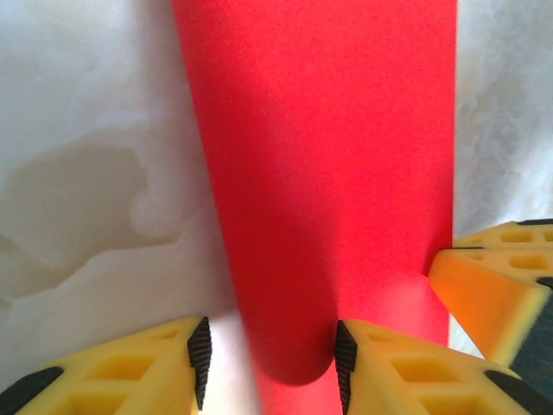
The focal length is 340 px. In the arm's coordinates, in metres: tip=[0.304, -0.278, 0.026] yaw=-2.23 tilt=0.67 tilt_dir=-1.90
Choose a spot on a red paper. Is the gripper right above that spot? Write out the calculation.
Red paper: at (325, 98)
Where the gripper would land: (267, 329)
Error right in the picture: about 0.017 m
Error up in the picture: about 0.063 m
Picture right, in the arm's axes = (cos(yaw), sin(yaw)) = (cos(-2.23), sin(-2.23)) = (-0.612, -0.790)
Picture up, in the arm's axes = (-sin(yaw), cos(yaw)) = (0.790, -0.612)
Move = error right * picture right + error up * picture up = 0.017 * (-0.612, -0.790) + 0.063 * (0.790, -0.612) = (0.039, -0.052) m
New position = tip + move = (0.304, -0.278) + (0.039, -0.052) = (0.343, -0.330) m
Length of the move = sqrt(0.039^2 + (-0.052)^2) = 0.065 m
Lined up (within 0.02 m)? 0.065 >= 0.02, so no
